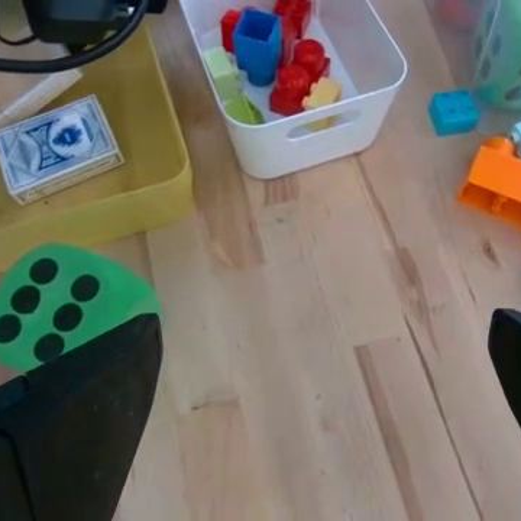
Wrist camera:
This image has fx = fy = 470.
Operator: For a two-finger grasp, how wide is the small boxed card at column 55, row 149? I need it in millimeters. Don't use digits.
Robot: Ninety-one millimetres.
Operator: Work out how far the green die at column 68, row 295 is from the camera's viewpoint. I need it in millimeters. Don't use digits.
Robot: Two hundred seventy-four millimetres.
